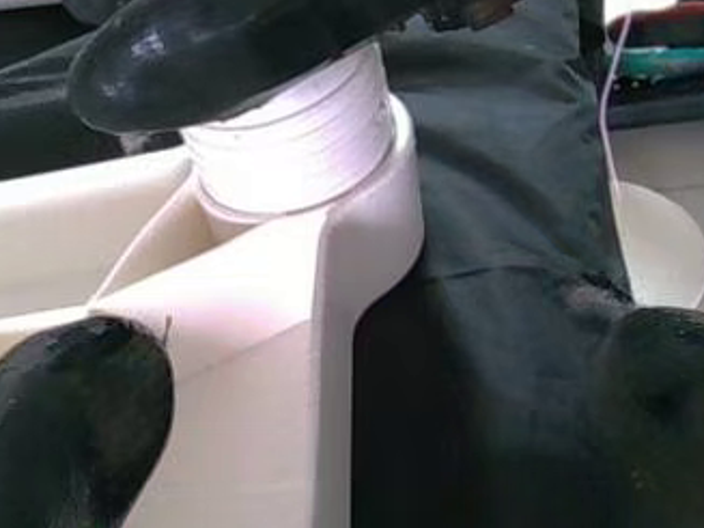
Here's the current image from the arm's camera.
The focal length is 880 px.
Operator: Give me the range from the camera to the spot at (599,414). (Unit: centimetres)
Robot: 10.2 centimetres.
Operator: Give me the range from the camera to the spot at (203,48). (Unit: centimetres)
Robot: 15.3 centimetres.
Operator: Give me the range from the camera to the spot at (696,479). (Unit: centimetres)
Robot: 8.2 centimetres.
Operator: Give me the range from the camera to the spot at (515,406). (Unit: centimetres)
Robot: 19.4 centimetres.
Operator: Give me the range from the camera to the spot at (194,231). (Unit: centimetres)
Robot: 21.8 centimetres.
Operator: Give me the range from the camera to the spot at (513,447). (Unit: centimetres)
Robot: 18.7 centimetres.
